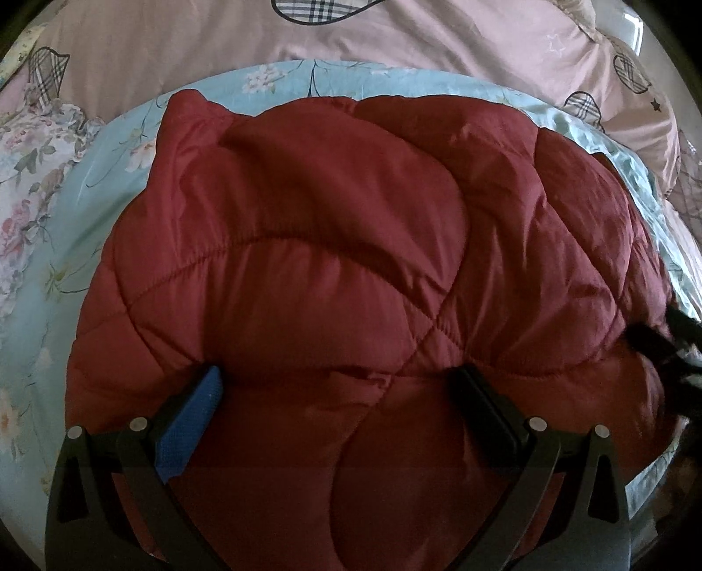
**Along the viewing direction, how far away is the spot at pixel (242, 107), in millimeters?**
273

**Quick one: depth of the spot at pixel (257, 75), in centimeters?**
28.5

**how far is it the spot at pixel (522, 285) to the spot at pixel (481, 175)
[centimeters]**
5.8

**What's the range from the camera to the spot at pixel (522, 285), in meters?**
0.104

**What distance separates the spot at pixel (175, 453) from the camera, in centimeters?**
6.2

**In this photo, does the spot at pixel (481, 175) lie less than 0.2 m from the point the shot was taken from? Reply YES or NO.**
YES

